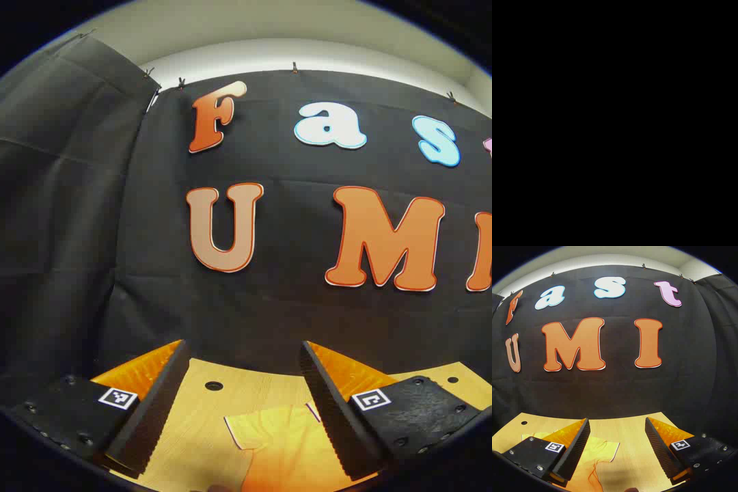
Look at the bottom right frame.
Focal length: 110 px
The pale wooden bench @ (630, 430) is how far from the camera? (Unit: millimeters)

Close to 499 millimeters.

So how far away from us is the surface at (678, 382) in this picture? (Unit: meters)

About 0.607 meters from the camera.

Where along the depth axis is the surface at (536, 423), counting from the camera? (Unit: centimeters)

Looks like 48.3 centimeters.

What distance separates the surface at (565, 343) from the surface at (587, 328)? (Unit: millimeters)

Close to 144 millimeters.

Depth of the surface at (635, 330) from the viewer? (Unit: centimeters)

It's about 51.9 centimeters away.

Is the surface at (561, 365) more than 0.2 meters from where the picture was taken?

Yes.

